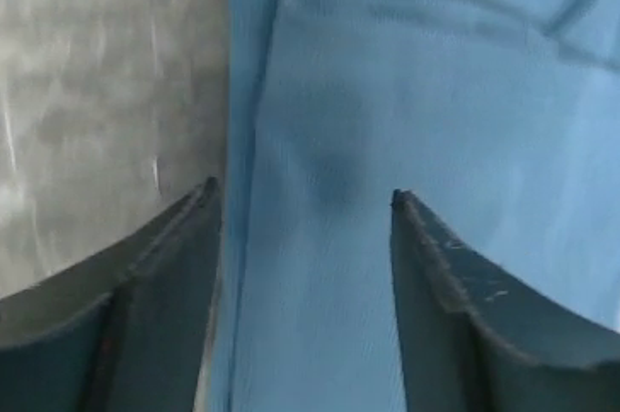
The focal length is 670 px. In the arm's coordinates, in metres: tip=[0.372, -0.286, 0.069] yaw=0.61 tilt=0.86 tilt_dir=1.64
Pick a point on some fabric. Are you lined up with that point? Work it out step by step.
Fabric: pixel (448, 38)
Where the gripper would land, going straight down: (232, 162)
Offset right in the image ≈ 0.062 m
Offset up in the image ≈ 0.033 m
Image right, in the arm's axes = (cos(yaw), sin(yaw)) = (cos(0.61), sin(0.61)) = (0.820, 0.573)
Image up, in the arm's axes = (-sin(yaw), cos(yaw)) = (-0.573, 0.820)
Move = offset right × image right + offset up × image up = 0.062 × (0.820, 0.573) + 0.033 × (-0.573, 0.820) = (0.032, 0.063) m
Target = tip + move = (0.372, -0.286) + (0.032, 0.063) = (0.404, -0.223) m
Distance to move = √(0.032² + 0.063²) = 0.071 m
Lined up (within 0.02 m)? 0.071 ≥ 0.02, so no
